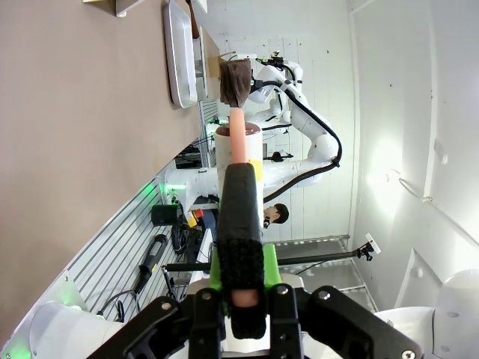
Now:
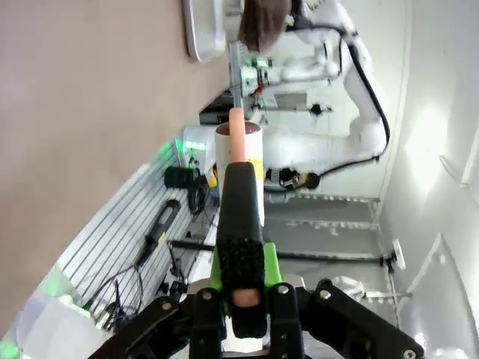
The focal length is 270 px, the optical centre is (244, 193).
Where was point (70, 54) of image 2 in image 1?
[100, 79]
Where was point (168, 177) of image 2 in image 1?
[155, 214]
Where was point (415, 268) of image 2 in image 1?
[395, 289]
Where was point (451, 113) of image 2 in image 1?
[404, 137]
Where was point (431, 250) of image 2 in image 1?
[407, 267]
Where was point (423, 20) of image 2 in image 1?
[367, 57]
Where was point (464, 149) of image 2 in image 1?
[421, 166]
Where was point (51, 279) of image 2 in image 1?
[64, 287]
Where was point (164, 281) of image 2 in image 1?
hidden
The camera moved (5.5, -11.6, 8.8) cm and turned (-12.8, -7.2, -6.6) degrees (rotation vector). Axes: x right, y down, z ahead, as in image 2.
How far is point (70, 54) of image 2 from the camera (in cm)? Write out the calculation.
Same point in image 1: (100, 79)
Lens distortion: too large to triangulate
Depth ≈ 25.9 cm
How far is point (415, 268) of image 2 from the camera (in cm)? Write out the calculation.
Same point in image 1: (395, 289)
Lens distortion: too large to triangulate
Depth ≈ 273.4 cm
